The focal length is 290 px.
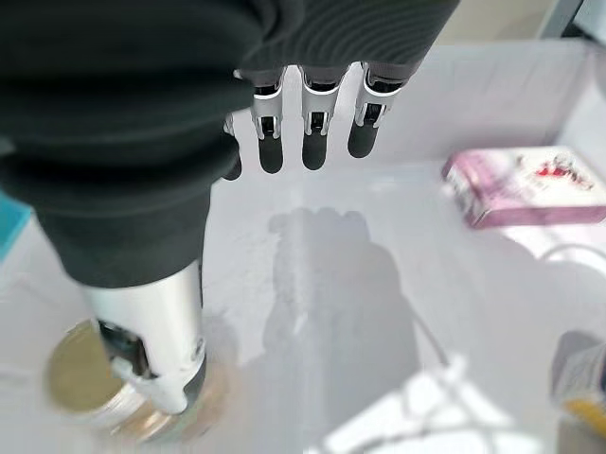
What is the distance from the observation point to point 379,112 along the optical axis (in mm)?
118

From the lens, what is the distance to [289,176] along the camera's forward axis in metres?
0.282

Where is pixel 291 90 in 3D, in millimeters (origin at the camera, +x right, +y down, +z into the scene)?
(-6, -117, 244)

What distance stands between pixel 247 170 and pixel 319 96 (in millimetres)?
182

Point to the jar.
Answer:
(78,380)

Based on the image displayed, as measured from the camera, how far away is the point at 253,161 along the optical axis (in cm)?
28.0

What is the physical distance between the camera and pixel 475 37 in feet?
1.480

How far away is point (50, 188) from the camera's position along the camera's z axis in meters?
0.044

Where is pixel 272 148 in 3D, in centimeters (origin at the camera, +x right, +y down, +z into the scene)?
(-1.2, -3.8, 13.5)

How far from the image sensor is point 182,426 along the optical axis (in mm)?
166

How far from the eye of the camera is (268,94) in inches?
4.58

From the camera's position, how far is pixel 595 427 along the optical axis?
0.150 meters

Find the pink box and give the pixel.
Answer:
[527, 184]
